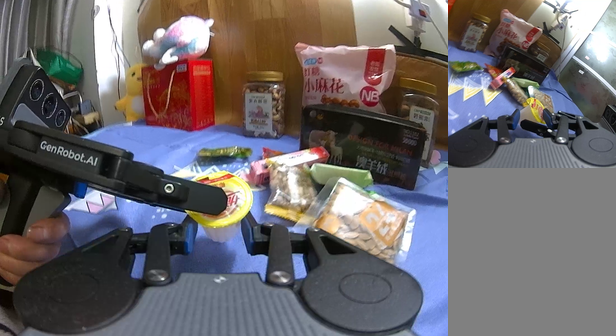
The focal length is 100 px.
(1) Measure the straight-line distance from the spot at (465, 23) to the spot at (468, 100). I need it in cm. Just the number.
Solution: 37.8
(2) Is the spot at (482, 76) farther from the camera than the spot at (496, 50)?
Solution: no
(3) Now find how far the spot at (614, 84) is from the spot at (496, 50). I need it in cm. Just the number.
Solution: 70.5
